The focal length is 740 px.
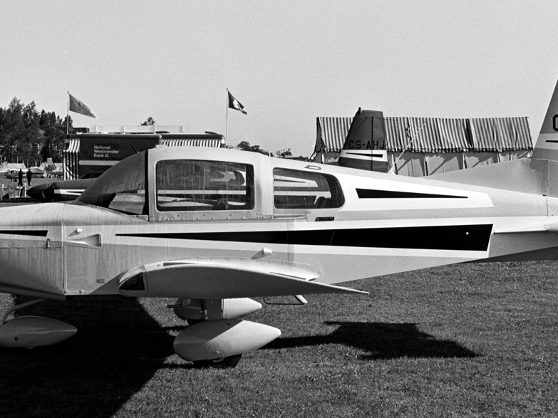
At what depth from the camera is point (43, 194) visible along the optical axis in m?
25.3

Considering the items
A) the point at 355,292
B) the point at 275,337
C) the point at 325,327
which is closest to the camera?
the point at 355,292

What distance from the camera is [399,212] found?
744 cm

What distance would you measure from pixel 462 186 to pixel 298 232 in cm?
194

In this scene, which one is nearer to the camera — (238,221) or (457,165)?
(238,221)

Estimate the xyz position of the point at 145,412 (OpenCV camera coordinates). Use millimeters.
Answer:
(-1078, 1641, 5945)

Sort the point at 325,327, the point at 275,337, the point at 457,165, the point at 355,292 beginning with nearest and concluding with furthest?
the point at 355,292, the point at 275,337, the point at 325,327, the point at 457,165

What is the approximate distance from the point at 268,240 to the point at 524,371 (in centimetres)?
274

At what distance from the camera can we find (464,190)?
7754 millimetres

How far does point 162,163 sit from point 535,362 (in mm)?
4126

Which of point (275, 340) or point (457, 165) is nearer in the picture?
point (275, 340)

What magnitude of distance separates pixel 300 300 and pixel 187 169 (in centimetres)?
223

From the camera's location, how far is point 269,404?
6.11 m

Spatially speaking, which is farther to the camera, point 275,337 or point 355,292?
point 275,337

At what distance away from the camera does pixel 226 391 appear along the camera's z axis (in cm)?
648

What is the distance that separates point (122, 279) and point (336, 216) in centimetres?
214

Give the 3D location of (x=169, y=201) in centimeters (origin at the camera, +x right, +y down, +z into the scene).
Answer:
(-103, -7, 703)

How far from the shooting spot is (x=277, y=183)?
23.5 feet

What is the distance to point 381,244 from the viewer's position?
7.39 metres

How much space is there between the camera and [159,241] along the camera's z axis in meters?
6.95

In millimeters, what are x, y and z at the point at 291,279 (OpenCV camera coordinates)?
(105, 579, 6077)

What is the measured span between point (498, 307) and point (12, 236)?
6.33 m

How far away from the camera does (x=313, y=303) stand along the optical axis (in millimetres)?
10339
